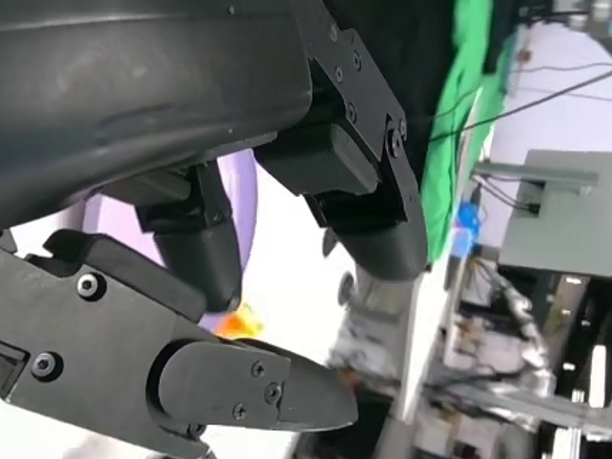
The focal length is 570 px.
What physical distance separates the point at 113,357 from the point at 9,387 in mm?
16

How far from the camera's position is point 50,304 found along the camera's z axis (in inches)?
3.17

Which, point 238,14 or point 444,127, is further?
point 444,127

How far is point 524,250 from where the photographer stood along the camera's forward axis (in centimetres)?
153.8

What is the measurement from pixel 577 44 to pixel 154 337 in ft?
6.709

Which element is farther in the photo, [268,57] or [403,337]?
[403,337]

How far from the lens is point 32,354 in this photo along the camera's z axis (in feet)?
0.255

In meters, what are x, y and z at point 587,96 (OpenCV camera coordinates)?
(1.025, -0.486, 2.058)

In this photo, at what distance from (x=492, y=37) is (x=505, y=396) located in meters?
1.810

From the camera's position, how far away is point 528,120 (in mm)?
2165

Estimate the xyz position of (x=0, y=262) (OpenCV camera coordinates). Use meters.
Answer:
(-0.040, 0.004, 0.075)

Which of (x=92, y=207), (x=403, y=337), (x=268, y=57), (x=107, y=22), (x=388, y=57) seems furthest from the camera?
(x=403, y=337)

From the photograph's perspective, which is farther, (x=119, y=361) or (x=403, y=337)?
(x=403, y=337)

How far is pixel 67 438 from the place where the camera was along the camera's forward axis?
1.173 feet

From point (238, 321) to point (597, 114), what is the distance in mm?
2004

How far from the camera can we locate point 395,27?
92.2 cm

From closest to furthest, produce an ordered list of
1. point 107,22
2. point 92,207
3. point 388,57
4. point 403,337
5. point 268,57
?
point 107,22, point 268,57, point 92,207, point 388,57, point 403,337

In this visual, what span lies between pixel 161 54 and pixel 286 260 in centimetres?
59.4

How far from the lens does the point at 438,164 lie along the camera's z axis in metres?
1.062

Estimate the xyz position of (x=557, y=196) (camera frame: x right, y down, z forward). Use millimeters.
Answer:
(726, -97, 1620)

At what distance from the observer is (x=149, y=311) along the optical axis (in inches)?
3.69

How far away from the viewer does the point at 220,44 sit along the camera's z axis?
0.255 ft

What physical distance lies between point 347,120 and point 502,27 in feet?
4.158
